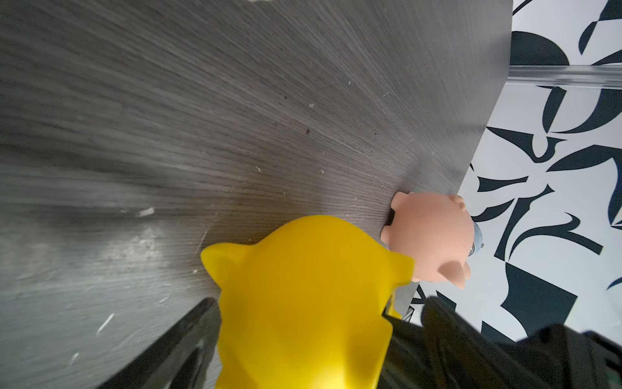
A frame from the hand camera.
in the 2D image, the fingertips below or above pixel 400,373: Above.
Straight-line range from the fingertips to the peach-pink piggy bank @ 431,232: 8.5 in.
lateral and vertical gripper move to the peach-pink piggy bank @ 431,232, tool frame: 5.4 in to the right / 3.0 in down.
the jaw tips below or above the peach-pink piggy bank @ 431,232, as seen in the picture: Below.
